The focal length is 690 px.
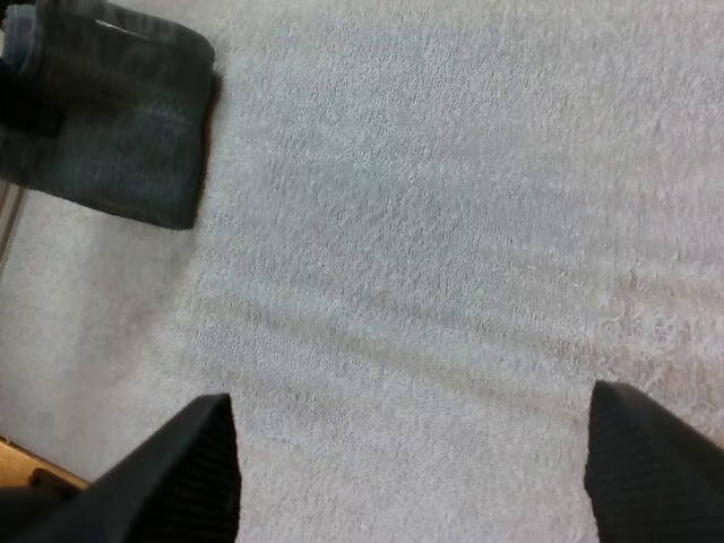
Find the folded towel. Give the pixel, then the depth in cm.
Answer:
(123, 126), 48.9 cm

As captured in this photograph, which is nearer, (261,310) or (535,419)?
(535,419)

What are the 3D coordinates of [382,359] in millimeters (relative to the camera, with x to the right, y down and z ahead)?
(8, 46, 413)

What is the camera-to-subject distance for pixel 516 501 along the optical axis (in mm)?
354

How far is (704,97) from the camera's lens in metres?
0.36

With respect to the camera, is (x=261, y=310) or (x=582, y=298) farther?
(x=261, y=310)

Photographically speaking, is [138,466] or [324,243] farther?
[324,243]

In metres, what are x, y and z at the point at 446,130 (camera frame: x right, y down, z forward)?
(0.048, -0.095, 0.432)

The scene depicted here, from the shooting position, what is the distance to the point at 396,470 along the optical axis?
0.39 m

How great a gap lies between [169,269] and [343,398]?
0.625ft

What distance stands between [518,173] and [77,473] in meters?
0.39

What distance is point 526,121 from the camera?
406 millimetres

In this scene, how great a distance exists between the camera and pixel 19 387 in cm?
57.9

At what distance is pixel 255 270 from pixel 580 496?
258mm

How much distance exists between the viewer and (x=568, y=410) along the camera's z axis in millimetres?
352

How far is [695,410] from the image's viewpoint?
323 mm

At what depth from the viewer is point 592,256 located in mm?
366

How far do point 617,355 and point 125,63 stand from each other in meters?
0.37
